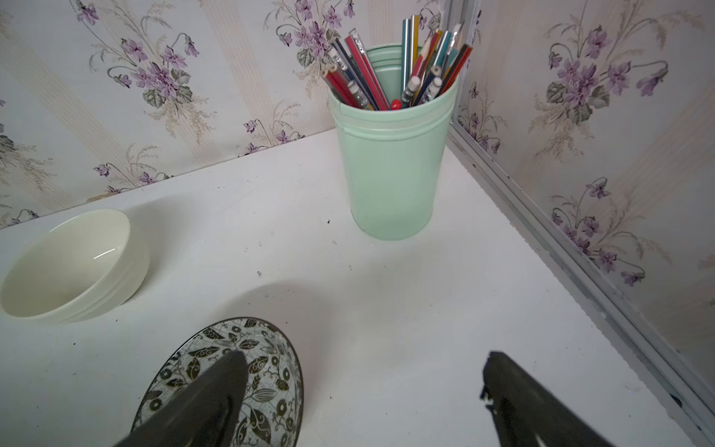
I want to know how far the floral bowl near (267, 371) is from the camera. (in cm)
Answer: 22.0 cm.
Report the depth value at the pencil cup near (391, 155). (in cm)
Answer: 20.0 cm.
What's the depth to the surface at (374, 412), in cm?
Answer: 20.7 cm.
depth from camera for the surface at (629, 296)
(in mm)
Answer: 283 mm.
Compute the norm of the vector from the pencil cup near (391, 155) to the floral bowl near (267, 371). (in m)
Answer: 0.203 m.
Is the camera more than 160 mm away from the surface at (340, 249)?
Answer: Yes.
